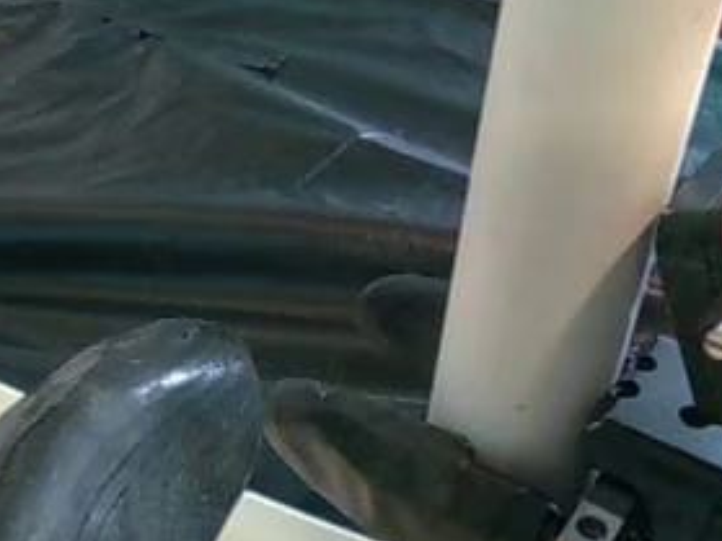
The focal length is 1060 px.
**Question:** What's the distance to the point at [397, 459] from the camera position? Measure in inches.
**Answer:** 8.7

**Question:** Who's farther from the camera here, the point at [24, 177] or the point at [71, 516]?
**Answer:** point at [24, 177]

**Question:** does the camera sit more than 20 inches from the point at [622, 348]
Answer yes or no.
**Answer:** no

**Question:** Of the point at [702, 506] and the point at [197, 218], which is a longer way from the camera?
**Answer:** point at [197, 218]

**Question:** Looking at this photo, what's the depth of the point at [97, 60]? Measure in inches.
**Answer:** 26.3

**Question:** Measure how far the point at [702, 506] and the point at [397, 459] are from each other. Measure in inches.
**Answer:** 2.5

